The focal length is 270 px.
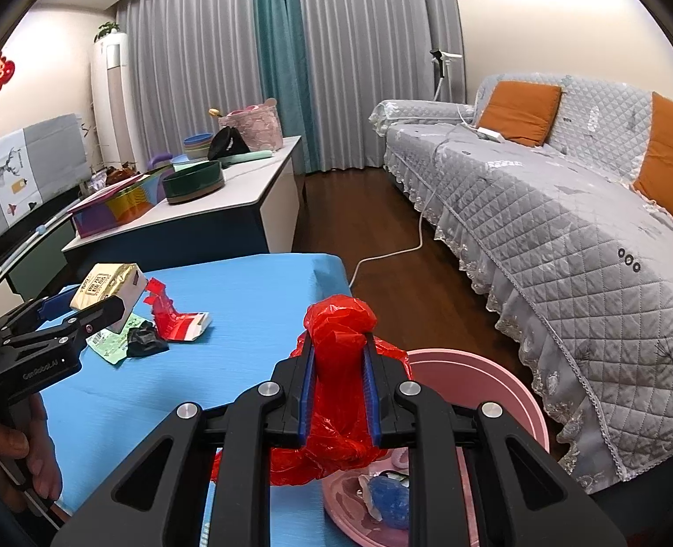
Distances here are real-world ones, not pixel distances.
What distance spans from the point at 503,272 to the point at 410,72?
2.036 m

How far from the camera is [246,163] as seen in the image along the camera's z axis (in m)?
0.765

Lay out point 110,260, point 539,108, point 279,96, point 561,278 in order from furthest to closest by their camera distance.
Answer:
point 279,96 > point 539,108 > point 110,260 > point 561,278

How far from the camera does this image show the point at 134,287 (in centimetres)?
16.5

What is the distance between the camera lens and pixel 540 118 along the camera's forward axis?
0.817 m

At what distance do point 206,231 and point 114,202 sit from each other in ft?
0.851

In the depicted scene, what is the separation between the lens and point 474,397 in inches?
11.43

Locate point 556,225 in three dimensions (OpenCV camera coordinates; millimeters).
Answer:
(392, -86, 357)

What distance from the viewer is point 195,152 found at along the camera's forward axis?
0.826m

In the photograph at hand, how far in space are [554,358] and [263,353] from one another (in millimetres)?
512

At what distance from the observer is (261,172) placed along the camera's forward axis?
611 mm

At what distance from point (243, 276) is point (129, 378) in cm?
24.0

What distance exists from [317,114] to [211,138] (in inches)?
52.07

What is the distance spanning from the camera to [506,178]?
496 mm

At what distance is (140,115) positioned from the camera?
1.606 metres

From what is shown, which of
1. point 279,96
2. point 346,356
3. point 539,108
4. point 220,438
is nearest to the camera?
point 220,438

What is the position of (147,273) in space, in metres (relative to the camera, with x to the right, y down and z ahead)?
(-0.386, 0.000, 0.455)

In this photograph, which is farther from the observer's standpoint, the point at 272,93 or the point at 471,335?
the point at 272,93

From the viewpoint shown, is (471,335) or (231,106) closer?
(471,335)

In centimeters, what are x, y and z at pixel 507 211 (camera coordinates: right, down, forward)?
(38.4, -13.9, 50.7)

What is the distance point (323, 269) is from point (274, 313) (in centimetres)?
13.4

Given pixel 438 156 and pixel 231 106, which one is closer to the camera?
pixel 438 156

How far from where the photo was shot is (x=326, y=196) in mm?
1668
